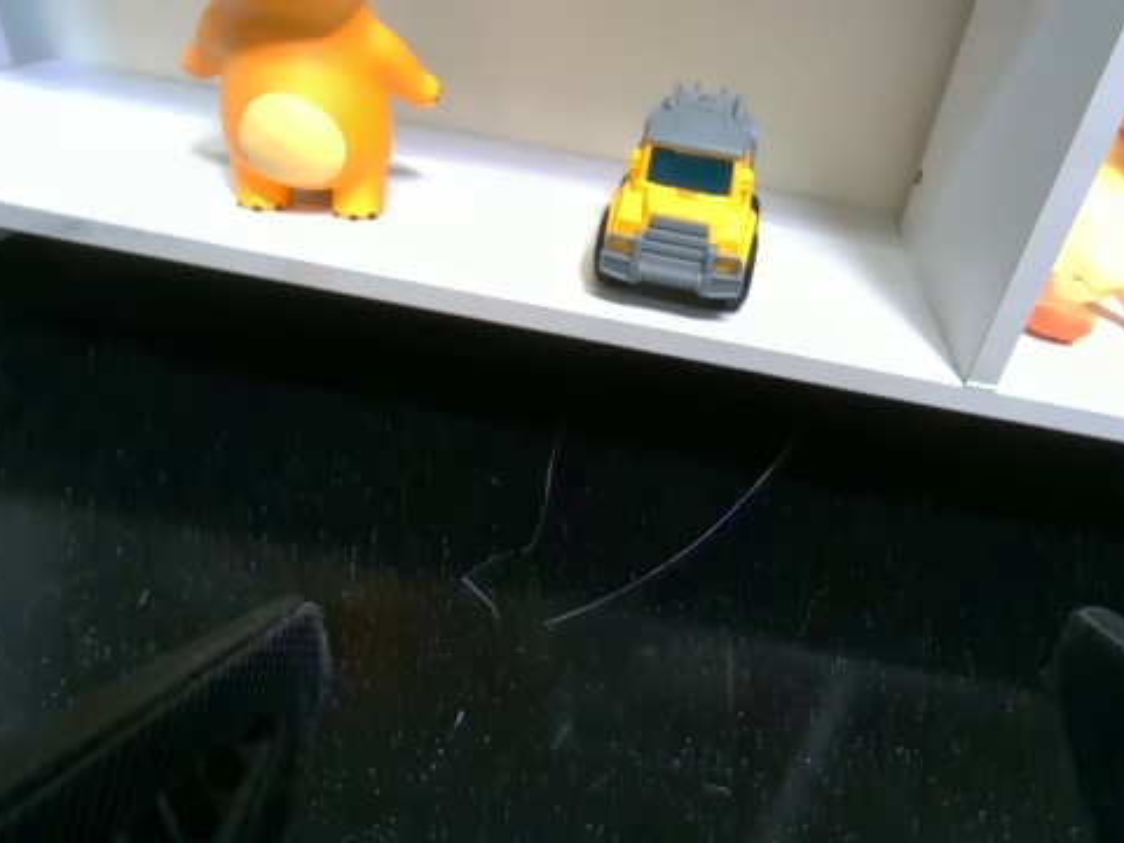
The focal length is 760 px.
For the yellow plush duck to be kept by the crop, which half of the frame should be trimmed off, left or right?
=> left
Poking the yellow plush duck so it moves away from the image's vertical centre line: right or left side?
=> left
